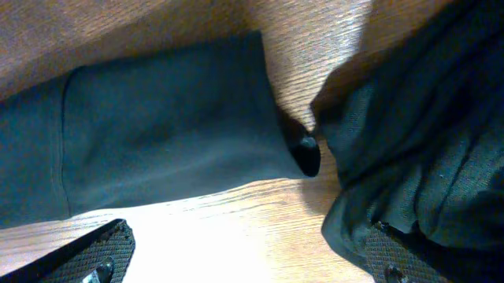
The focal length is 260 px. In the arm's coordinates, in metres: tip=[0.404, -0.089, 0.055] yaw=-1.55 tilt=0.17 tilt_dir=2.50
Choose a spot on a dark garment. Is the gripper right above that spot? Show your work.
Dark garment: at (154, 129)
Spot straight below the gripper: (259, 158)
Gap right in the image ≈ -0.056 m
Gap up in the image ≈ 0.013 m
Image right, in the arm's axes = (cos(yaw), sin(yaw)) = (cos(-1.55), sin(-1.55)) = (0.021, -1.000)
Image up, in the arm's axes = (-sin(yaw), cos(yaw)) = (1.000, 0.021)
Move = gap right * image right + gap up * image up = -0.056 * (0.021, -1.000) + 0.013 * (1.000, 0.021) = (0.012, 0.056) m
Target = tip + move = (0.404, -0.089) + (0.012, 0.056) = (0.416, -0.033) m
Distance to move = sqrt(0.012^2 + 0.056^2) = 0.057 m
Lined up (within 0.02 m)? 0.057 >= 0.02, so no
